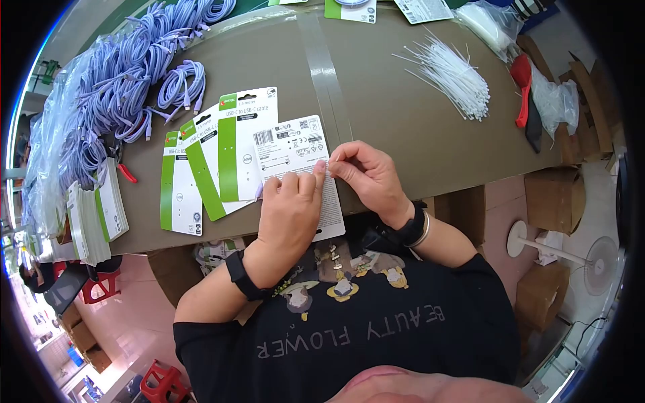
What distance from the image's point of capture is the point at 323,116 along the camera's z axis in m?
0.29

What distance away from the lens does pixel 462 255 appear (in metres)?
0.27

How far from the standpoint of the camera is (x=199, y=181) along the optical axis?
0.972 ft

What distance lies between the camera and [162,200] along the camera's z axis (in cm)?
30.0

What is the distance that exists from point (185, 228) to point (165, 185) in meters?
0.09

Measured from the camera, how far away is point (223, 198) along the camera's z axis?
0.30 m

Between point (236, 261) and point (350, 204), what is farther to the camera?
point (350, 204)

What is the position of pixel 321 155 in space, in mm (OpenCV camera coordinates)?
(6, -70, 284)

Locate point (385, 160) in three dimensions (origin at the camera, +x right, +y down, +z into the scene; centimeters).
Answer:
(8.0, -5.2, 22.9)

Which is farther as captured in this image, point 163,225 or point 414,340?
point 163,225

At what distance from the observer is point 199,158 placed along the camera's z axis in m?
0.29

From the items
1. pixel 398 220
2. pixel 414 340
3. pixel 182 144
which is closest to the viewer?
pixel 414 340

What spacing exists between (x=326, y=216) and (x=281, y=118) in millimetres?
165

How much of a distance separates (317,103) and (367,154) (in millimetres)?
131

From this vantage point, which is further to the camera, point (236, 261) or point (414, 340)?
point (236, 261)

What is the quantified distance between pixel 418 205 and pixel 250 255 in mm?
229

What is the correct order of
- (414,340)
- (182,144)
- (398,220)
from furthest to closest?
(182,144) > (398,220) > (414,340)

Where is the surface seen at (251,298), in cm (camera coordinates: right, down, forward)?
(-8.3, 11.8, 23.5)

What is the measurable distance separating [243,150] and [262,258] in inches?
6.60

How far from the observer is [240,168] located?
296 millimetres

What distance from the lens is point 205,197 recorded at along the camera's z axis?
29.8cm

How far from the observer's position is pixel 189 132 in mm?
285

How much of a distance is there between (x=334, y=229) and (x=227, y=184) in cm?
17.7
